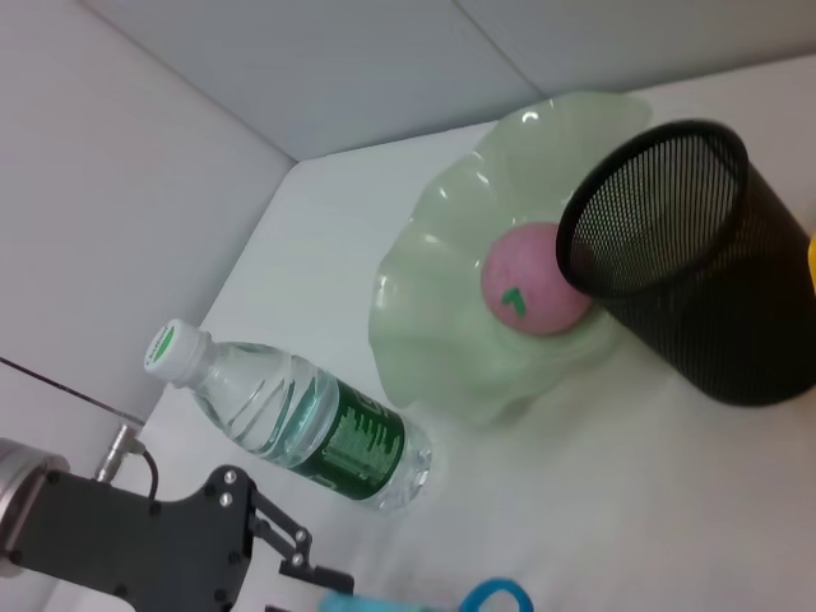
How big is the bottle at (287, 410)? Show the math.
Physical span ≈ 17.9 cm
Opposite edges: (152, 343), (425, 479)
Apparent span = √((425 - 152)² + (479 - 343)²) = 305 px
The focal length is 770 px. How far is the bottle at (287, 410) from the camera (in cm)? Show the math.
Distance = focal length × physical span / apparent span = 770 × 17.9 / 305 = 45.2 cm
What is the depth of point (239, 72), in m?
0.773
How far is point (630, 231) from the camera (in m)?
0.355
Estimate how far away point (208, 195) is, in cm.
88.1
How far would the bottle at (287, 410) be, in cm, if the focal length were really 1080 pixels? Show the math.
Distance = focal length × physical span / apparent span = 1080 × 17.9 / 305 = 63.4 cm
